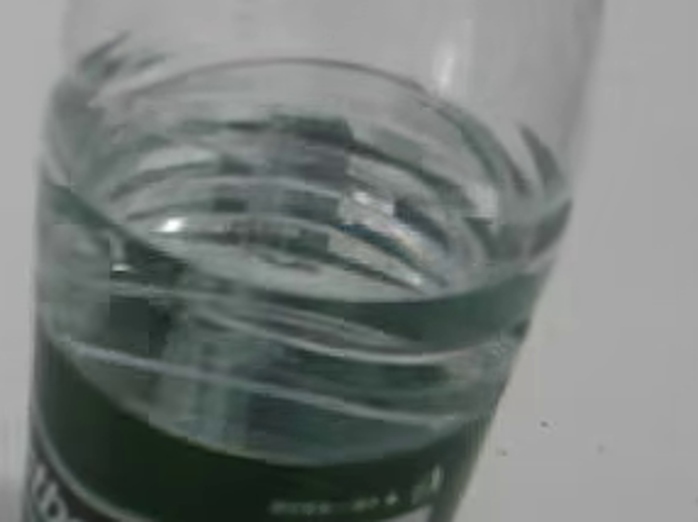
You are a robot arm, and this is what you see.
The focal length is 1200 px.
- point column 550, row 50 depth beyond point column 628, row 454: 190mm
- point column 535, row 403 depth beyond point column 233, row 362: 149mm
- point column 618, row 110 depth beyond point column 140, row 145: 286mm
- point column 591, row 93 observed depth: 425mm
